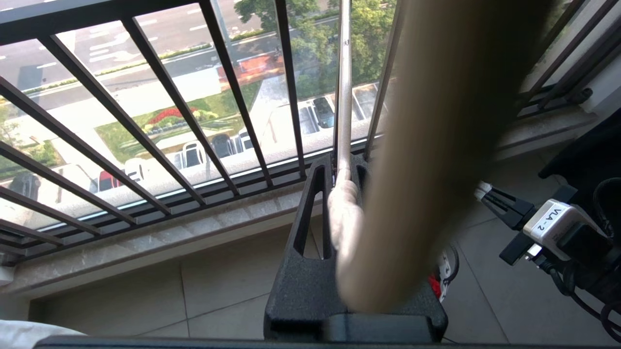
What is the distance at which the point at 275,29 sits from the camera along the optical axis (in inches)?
21.14

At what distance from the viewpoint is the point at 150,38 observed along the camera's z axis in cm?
48.6

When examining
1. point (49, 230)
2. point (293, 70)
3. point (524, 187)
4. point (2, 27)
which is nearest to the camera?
point (2, 27)

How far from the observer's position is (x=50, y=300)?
43.15 inches

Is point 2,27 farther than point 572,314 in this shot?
No

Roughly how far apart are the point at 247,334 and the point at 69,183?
0.722 m

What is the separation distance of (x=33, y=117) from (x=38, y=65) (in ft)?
0.376

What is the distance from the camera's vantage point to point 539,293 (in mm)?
1185

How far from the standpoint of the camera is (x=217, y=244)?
1091mm

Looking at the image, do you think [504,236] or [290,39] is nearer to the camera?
[290,39]

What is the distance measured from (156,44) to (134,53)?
1.64 inches

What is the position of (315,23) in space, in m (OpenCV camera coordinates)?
(0.000, -0.274, 0.557)

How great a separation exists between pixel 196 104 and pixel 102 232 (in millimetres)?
572

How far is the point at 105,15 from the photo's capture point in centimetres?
43.5

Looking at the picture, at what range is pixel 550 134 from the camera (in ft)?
3.840

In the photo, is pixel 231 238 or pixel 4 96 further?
pixel 231 238

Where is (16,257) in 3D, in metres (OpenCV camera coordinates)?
(-0.878, 0.229, 0.919)

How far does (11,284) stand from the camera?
0.923 metres

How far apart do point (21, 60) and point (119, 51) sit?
0.436 feet

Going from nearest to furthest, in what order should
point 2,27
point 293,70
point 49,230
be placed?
point 2,27
point 293,70
point 49,230

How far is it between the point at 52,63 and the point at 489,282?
1387 millimetres

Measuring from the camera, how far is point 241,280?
1134mm

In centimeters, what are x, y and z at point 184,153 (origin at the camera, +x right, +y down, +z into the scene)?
(-32.0, -6.2, 77.4)
